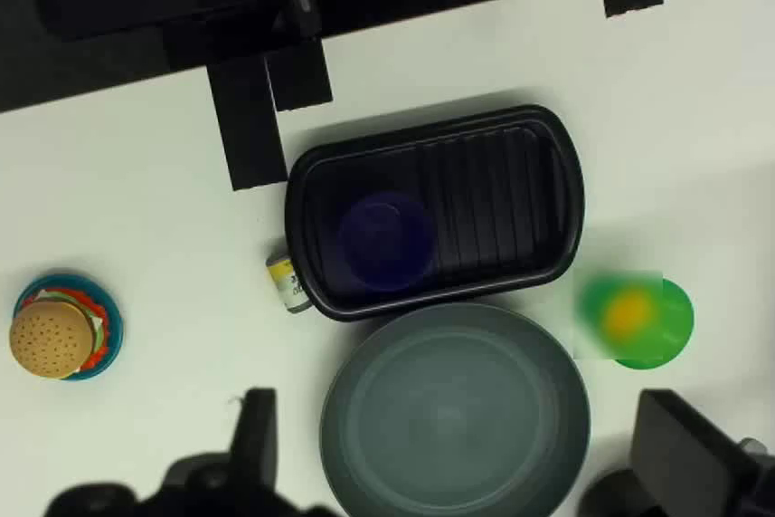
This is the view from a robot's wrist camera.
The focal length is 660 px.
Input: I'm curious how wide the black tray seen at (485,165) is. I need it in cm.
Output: 15.2 centimetres
